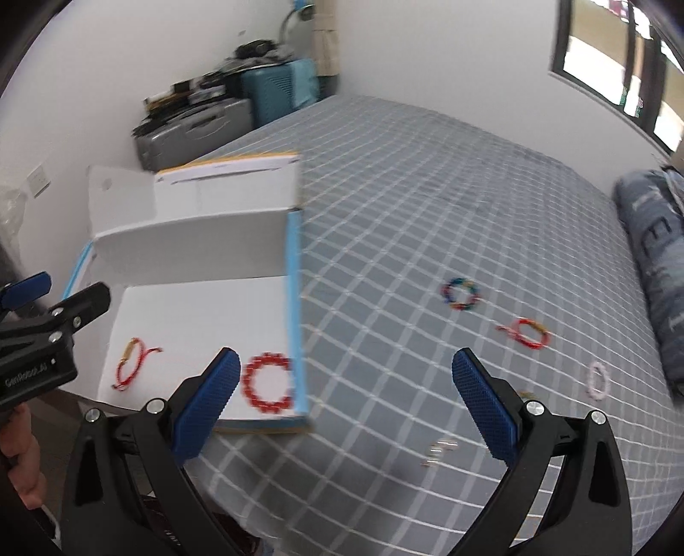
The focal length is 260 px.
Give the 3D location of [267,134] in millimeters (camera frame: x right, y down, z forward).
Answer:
(-287, -508, 797)

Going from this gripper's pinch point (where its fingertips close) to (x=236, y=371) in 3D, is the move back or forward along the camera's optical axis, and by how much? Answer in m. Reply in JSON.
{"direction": "back", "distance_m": 0.025}

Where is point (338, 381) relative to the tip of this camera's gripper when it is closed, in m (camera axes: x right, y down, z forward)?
(-0.013, 0.083, 0.161)

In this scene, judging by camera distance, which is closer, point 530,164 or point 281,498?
point 281,498

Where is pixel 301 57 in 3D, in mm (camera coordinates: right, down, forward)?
(-223, -1042, 902)

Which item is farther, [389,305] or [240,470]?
[389,305]

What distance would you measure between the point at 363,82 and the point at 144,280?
4.064 feet

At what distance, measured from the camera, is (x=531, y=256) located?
478 millimetres

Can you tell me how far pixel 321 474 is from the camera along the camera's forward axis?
0.706 ft

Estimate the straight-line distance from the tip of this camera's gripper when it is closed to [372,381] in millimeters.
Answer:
183

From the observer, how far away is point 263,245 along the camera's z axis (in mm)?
333

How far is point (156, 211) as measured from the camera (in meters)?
0.458

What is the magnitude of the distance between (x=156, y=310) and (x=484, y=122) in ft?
4.091

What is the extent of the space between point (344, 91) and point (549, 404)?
1.445 m

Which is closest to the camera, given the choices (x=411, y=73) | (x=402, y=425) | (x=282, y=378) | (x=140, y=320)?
(x=402, y=425)

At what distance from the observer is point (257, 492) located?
195 millimetres

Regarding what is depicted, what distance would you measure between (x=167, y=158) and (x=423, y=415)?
95.2cm

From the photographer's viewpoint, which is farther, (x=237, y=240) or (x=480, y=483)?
(x=237, y=240)

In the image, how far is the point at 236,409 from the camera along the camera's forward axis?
0.256 meters

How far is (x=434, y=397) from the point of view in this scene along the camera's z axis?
27.7cm

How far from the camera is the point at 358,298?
0.368 metres

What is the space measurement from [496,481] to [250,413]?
300 millimetres

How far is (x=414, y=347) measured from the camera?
0.320m

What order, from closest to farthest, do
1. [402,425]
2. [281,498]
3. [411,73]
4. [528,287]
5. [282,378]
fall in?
[281,498] → [402,425] → [282,378] → [528,287] → [411,73]

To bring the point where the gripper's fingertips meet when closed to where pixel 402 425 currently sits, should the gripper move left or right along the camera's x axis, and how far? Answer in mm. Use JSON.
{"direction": "right", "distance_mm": 59}

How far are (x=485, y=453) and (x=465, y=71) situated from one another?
1.222 meters

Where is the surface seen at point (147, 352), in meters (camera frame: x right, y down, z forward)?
(-0.283, 0.103, 0.281)
